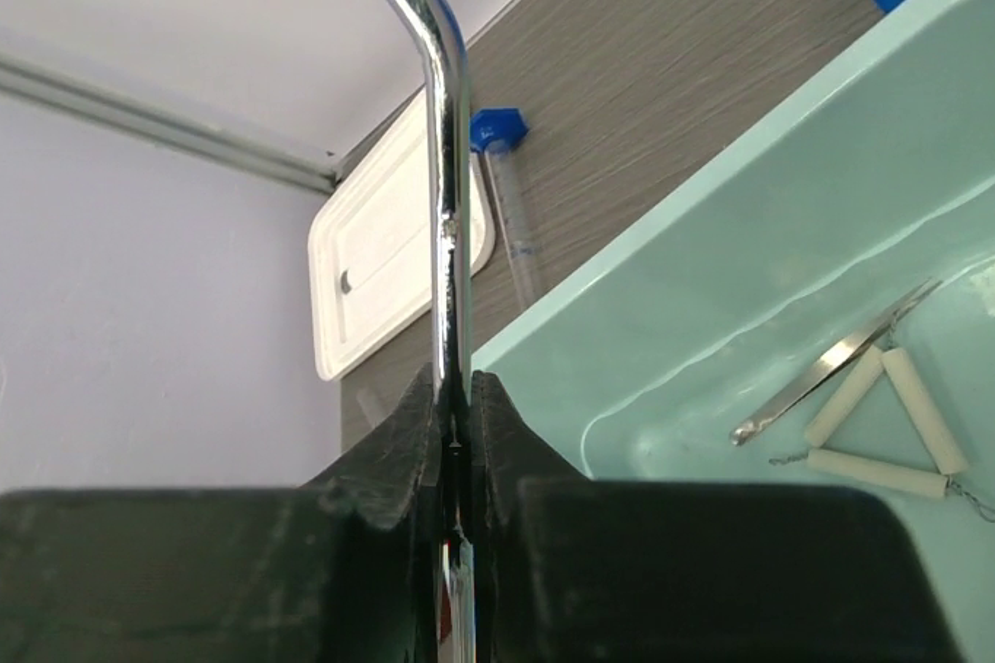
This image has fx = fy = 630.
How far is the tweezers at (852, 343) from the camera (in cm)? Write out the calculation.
Physical span ≈ 12.0 cm
Edge pixels: (733, 443), (930, 279)
Span in the image = √((930 - 733)² + (443 - 279)²) = 256 px
Depth = focal length × physical span / span in the image = 630 × 12.0 / 256 = 29.5 cm
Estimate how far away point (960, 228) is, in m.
0.26
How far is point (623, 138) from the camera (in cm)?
43.8
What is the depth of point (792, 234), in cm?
24.6
